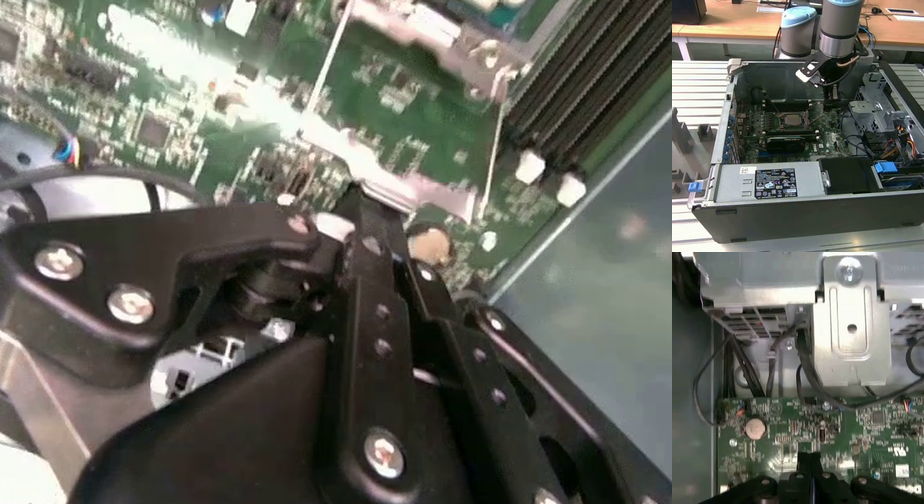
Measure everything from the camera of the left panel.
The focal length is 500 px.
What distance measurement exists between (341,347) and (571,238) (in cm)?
15.6

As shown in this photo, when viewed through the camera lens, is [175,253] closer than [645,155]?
Yes

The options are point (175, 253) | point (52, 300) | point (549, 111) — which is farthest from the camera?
point (549, 111)

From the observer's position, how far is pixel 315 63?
17.6 cm

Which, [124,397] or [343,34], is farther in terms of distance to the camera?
[343,34]

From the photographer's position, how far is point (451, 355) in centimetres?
9.3

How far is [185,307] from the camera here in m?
0.095

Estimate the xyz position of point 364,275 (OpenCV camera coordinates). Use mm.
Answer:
(6, 5, 113)

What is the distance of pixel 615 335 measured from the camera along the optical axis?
166 millimetres

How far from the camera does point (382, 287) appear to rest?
0.102 meters

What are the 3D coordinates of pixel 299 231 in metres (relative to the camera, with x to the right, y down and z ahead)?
(-0.008, -0.005, 0.116)

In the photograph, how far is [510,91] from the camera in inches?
7.17

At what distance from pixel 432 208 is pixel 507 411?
136 millimetres

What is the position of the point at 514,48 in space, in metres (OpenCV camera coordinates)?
(0.062, -0.071, 0.170)

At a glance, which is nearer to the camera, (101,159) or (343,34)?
(343,34)

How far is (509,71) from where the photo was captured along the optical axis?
175mm

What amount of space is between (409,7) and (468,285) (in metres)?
0.126

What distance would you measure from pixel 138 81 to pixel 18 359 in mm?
141

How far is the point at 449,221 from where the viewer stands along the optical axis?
0.707 feet

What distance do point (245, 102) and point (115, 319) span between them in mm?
136

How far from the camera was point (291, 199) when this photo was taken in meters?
0.197

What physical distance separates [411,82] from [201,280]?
0.402 feet

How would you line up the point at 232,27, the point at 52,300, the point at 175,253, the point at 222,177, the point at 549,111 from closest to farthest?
the point at 52,300 → the point at 175,253 → the point at 232,27 → the point at 549,111 → the point at 222,177
